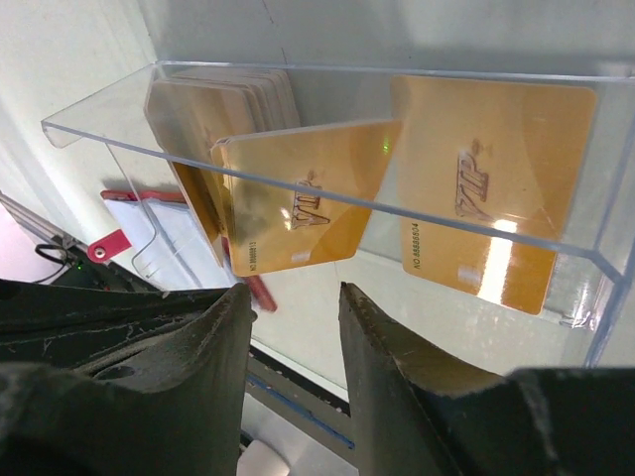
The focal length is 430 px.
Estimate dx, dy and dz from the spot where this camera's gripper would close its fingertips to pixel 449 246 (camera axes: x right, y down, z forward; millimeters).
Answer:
(57, -15, 10)

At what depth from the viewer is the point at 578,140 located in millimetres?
112

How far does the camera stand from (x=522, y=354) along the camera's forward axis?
18.2 cm

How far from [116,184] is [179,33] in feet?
0.640

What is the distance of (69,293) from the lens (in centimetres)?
13.5

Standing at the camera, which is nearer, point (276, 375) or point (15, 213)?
point (276, 375)

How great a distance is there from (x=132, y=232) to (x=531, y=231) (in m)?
0.311

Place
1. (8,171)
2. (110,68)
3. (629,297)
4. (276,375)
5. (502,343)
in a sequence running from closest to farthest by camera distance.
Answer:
(629,297)
(502,343)
(110,68)
(276,375)
(8,171)

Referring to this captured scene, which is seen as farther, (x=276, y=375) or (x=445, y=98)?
(x=276, y=375)

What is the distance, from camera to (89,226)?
1.559 feet

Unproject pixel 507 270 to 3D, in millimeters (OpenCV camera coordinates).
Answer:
(65, 11, 150)

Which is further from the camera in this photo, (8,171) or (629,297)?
(8,171)

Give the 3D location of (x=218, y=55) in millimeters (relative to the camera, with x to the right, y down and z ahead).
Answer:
(-40, -75, 172)

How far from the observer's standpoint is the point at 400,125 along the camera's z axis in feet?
0.462

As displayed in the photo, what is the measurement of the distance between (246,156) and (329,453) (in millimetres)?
434

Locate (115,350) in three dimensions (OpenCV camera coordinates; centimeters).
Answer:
(-6.4, 3.6, 13.1)

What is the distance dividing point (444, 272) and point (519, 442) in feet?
0.450

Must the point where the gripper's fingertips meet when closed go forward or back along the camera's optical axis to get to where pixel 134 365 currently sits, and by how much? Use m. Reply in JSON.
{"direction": "back", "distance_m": 0.074}

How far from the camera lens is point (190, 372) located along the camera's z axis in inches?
2.79

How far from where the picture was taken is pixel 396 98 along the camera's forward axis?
5.39 inches

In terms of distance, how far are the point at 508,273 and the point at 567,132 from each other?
2.18 inches

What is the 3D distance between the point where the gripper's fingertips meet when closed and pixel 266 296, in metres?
0.154

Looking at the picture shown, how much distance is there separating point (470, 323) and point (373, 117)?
101 millimetres

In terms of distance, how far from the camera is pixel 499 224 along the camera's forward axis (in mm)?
140

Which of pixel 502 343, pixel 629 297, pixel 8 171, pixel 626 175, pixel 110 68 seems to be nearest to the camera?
pixel 626 175

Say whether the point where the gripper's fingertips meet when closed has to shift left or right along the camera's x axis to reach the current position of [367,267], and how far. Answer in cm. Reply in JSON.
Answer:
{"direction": "right", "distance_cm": 3.2}

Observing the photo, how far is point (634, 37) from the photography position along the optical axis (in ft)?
0.310
